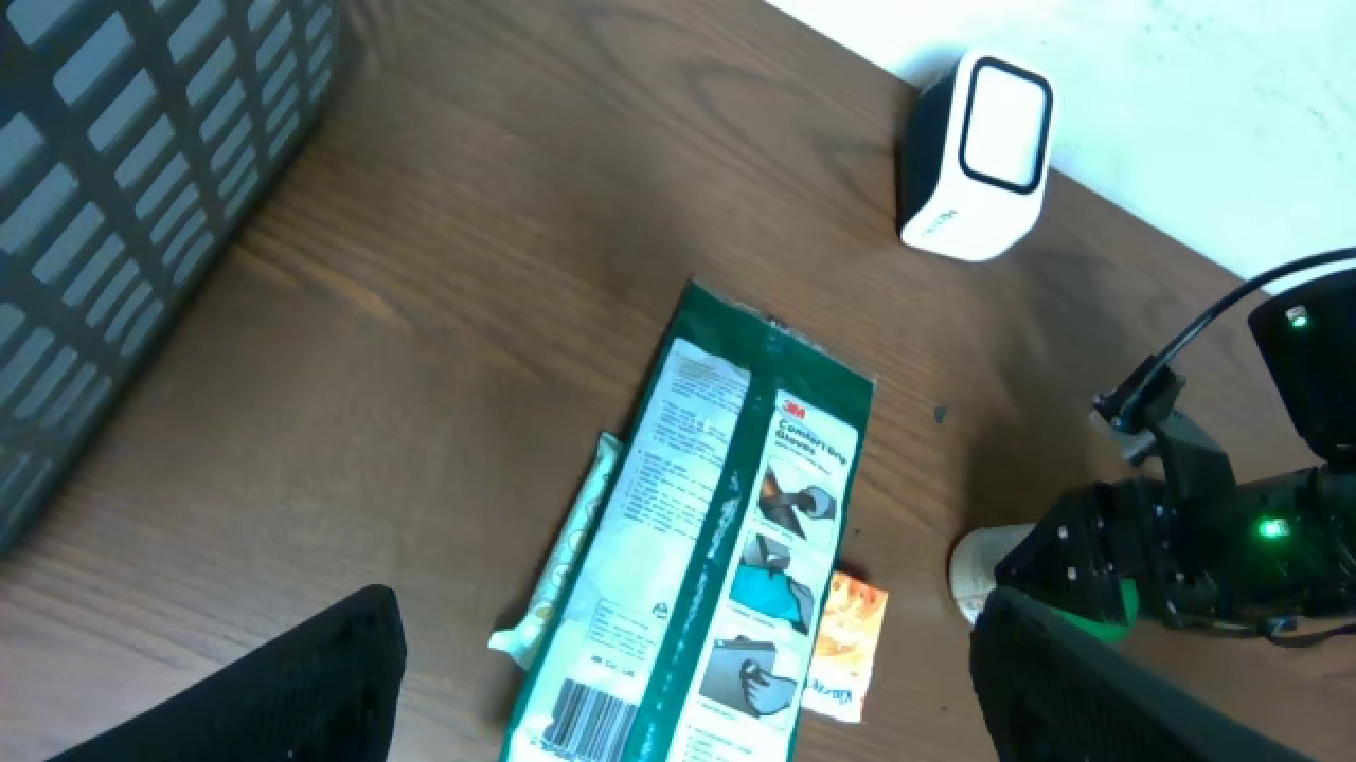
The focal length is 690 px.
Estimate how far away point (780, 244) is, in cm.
47.1
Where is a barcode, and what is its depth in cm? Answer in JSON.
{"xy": [590, 716], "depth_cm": 30.8}
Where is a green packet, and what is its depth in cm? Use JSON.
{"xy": [666, 678], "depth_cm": 32.4}
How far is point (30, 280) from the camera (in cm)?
19.0
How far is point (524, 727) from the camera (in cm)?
29.9
